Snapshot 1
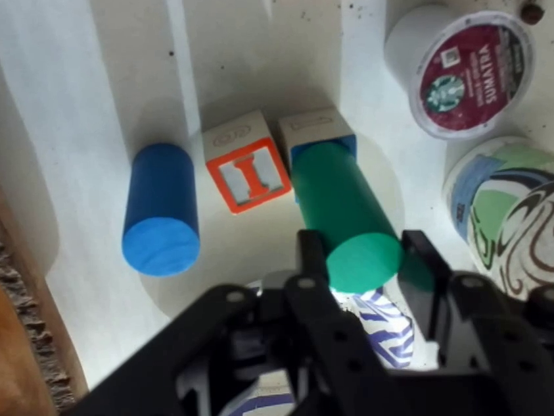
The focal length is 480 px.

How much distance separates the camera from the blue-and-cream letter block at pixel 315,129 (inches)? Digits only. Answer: 8.3
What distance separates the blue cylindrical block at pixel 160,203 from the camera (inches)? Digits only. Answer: 7.2
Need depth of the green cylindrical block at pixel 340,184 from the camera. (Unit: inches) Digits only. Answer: 6.9
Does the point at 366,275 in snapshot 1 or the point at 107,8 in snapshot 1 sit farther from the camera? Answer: point at 107,8 in snapshot 1
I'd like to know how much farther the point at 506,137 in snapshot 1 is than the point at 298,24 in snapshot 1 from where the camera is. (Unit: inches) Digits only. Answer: 1.9
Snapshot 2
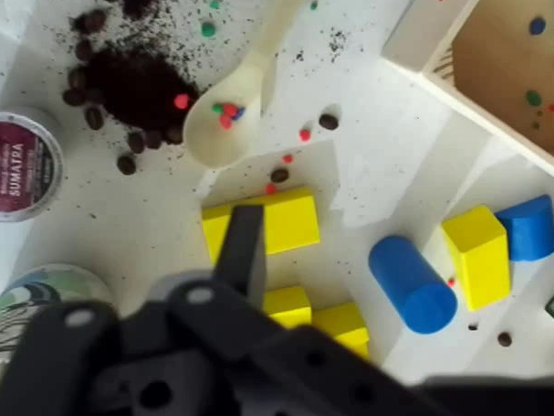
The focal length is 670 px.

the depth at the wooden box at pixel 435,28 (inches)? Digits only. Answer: 11.8
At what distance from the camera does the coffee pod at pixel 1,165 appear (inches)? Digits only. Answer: 11.5
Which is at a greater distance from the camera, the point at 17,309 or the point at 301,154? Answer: point at 301,154
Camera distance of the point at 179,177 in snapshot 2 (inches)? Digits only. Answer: 13.9
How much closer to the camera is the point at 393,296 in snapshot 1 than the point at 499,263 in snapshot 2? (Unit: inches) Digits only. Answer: 3.1
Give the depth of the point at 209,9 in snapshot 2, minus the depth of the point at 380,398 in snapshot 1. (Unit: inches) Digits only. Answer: 9.7
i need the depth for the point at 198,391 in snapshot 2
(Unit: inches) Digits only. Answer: 4.7
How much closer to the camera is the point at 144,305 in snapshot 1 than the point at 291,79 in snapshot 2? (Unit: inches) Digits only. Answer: 2.7
